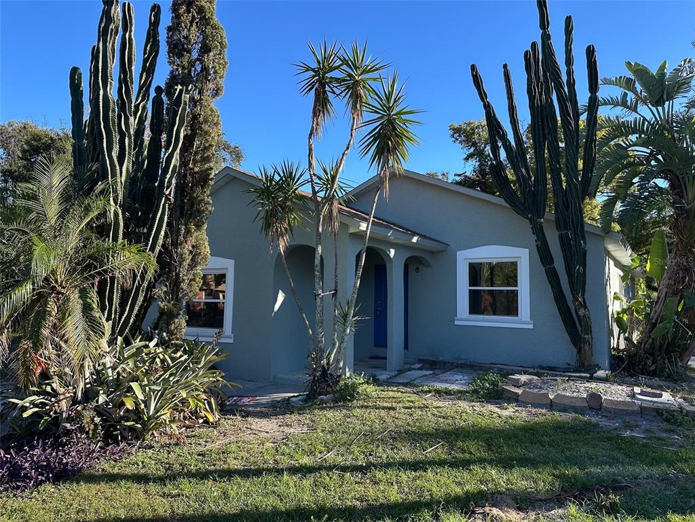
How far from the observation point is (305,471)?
446cm

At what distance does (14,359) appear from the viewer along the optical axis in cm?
511

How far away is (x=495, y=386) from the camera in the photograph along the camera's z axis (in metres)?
7.73

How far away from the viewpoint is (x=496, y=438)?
5395mm

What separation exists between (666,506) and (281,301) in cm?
729

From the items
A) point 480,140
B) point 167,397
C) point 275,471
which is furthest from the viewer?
point 480,140

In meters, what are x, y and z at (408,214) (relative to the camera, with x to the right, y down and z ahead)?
(1.61, -1.24, 11.97)

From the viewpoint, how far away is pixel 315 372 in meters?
7.30

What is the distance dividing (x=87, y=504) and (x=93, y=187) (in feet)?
14.0

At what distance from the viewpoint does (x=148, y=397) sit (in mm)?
5367

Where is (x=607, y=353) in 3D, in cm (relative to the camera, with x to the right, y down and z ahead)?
(544, 194, 943)

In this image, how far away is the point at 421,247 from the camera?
34.8 ft

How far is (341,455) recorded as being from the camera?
4.89 metres

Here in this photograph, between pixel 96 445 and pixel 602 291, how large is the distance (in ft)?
30.8

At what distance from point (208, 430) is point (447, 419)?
3.23 m

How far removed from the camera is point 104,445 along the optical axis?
5215 millimetres

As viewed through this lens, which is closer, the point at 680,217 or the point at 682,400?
the point at 682,400

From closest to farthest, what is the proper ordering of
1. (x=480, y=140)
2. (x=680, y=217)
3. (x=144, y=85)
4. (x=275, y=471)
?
(x=275, y=471) → (x=144, y=85) → (x=680, y=217) → (x=480, y=140)

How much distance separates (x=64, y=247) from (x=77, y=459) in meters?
2.36

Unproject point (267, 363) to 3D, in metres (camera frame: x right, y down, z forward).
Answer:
(-1.66, 2.13, 9.39)

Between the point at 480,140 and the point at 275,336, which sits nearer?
the point at 275,336

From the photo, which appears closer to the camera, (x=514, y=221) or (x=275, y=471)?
(x=275, y=471)

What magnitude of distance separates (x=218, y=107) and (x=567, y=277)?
7.63 meters
